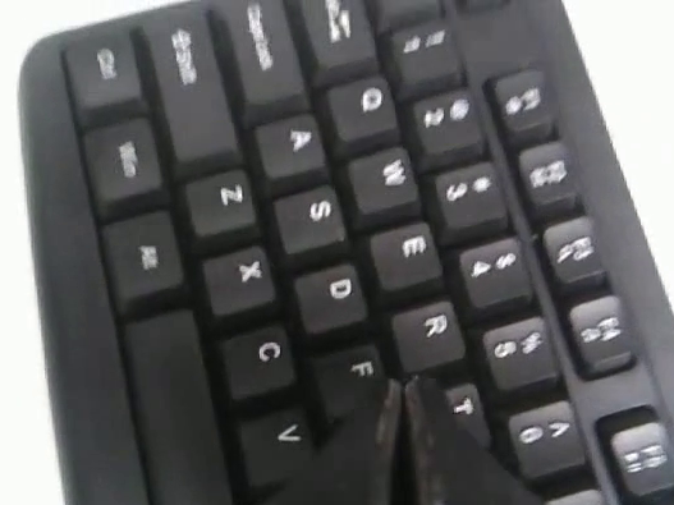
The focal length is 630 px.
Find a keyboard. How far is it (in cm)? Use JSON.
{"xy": [299, 201], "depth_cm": 14.7}
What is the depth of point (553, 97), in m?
0.15
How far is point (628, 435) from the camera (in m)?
0.14
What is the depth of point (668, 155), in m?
0.17
